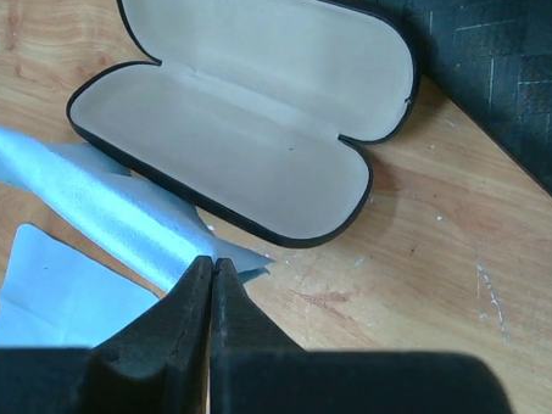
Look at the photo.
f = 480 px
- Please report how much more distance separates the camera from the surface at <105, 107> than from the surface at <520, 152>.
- 0.074 m.
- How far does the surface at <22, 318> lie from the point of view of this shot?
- 0.311 m.
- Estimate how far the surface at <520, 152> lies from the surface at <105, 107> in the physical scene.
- 0.193 m.
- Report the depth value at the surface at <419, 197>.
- 0.213 m.
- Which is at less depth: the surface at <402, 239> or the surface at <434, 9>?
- The surface at <434, 9>.
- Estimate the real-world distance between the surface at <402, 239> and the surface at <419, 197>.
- 0.020 m.
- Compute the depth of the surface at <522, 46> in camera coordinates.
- 0.164 m.
